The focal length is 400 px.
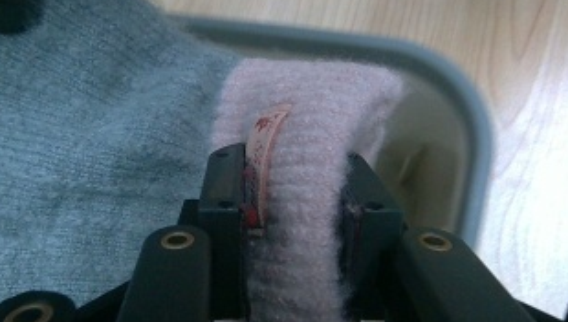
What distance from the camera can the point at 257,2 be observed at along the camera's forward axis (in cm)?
26.8

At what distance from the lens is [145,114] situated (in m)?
0.123

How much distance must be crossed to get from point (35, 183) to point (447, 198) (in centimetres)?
18.2

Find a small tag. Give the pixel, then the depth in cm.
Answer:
[262, 143], 9.9 cm

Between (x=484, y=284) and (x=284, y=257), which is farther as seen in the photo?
(x=284, y=257)

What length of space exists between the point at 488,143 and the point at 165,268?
19.4cm

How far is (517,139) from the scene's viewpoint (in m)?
0.210

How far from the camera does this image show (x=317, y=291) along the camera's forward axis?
0.084 m

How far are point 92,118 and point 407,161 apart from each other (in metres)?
0.157

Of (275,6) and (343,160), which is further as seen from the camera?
(275,6)

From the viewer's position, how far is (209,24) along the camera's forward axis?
0.887 ft

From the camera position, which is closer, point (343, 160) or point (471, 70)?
point (343, 160)

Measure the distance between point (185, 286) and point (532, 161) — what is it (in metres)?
0.200

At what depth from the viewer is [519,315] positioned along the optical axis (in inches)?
2.28

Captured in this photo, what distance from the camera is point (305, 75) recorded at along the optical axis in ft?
0.401

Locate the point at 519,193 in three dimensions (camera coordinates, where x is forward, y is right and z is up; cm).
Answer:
(20.2, 11.3, -1.6)

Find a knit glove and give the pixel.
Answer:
(41, 130)

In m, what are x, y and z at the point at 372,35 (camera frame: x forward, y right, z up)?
(0.244, 0.052, 0.075)

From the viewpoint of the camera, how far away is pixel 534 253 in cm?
19.3
